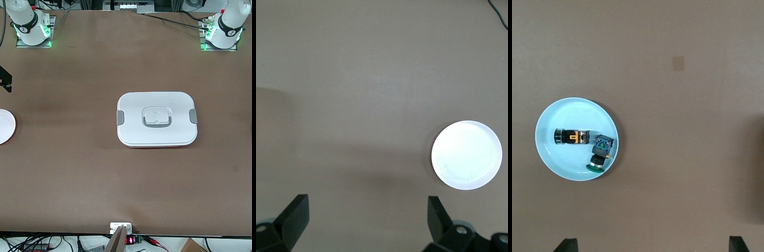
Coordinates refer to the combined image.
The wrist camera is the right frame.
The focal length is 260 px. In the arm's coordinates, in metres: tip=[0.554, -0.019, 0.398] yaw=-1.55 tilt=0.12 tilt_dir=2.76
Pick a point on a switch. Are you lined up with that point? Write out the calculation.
Switch: at (572, 136)
Spot straight below the gripper: (675, 137)
Error right in the image ≈ -0.213 m
Error up in the image ≈ 0.011 m
Image right, in the arm's axes = (cos(yaw), sin(yaw)) = (cos(-1.55), sin(-1.55)) = (0.021, -1.000)
Image up, in the arm's axes = (-sin(yaw), cos(yaw)) = (1.000, 0.021)
Move = error right * image right + error up * image up = -0.213 * (0.021, -1.000) + 0.011 * (1.000, 0.021) = (0.007, 0.213) m
New position = tip + move = (0.554, -0.019) + (0.007, 0.213) = (0.561, 0.194) m
Distance to move = sqrt(0.007^2 + 0.213^2) = 0.213 m
Lined up (within 0.02 m)? 0.213 >= 0.02, so no
